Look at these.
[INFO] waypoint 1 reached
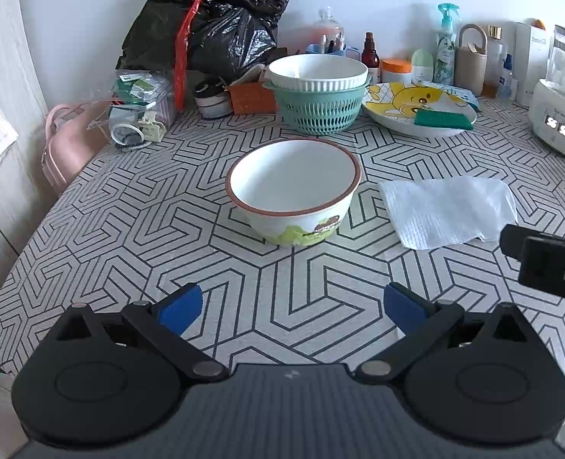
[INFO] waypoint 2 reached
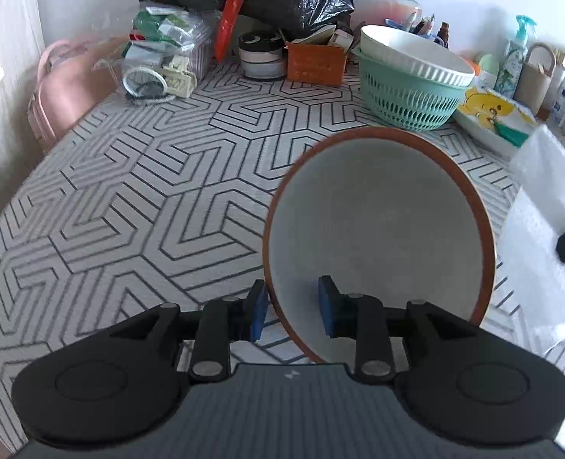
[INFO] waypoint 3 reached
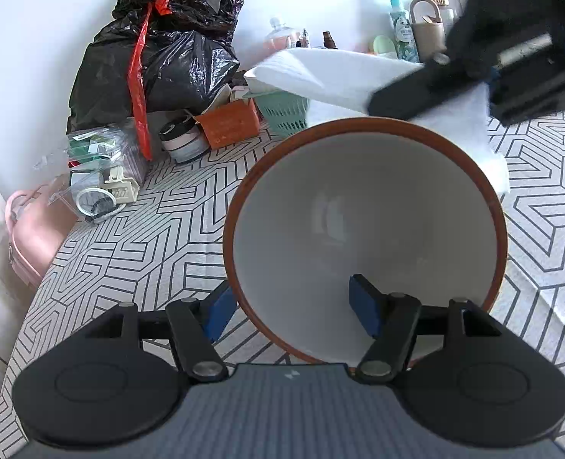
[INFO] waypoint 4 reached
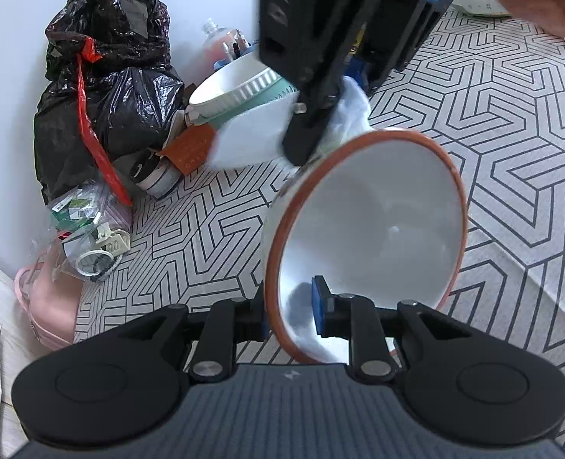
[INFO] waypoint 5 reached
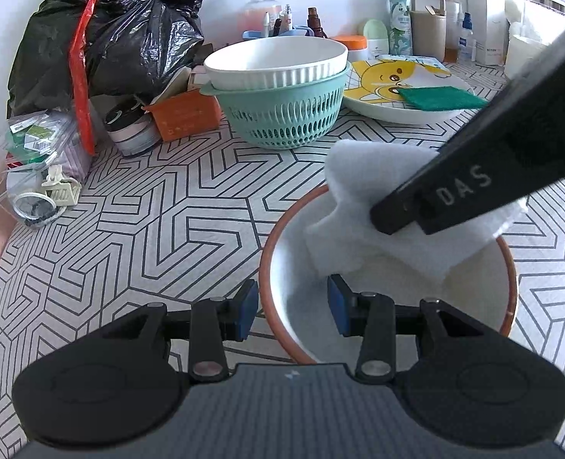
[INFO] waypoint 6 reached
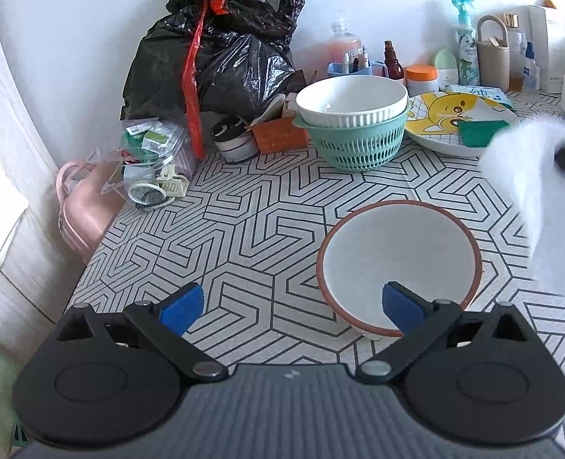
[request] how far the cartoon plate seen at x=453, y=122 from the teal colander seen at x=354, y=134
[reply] roughly 22.4 cm
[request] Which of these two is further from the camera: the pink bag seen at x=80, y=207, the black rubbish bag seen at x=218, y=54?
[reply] the pink bag
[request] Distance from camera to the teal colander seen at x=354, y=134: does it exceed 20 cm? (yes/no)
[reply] yes
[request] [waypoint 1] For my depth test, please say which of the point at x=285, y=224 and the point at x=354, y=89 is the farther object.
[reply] the point at x=354, y=89
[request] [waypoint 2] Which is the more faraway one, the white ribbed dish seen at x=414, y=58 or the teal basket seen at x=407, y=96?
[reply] the teal basket
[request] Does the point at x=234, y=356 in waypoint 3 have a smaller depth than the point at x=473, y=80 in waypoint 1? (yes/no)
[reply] yes
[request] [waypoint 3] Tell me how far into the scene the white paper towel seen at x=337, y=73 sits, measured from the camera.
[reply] roughly 11.3 cm
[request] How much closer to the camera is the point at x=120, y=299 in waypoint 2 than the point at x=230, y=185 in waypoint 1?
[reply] 6.9 cm
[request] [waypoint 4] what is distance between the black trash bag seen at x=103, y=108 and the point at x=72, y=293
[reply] roughly 34.5 cm
